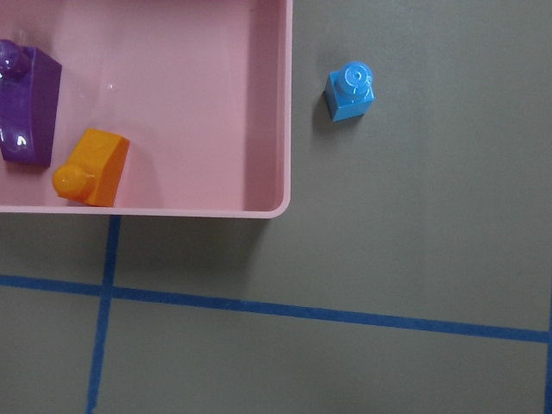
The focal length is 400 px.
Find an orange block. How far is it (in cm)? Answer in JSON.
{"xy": [89, 177], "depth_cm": 31.1}
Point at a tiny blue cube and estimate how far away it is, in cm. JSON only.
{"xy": [349, 92], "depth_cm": 31.2}
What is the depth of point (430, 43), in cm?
36.6
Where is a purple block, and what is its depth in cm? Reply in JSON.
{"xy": [29, 73], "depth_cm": 32.7}
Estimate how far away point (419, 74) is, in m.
0.36
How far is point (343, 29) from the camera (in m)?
0.37
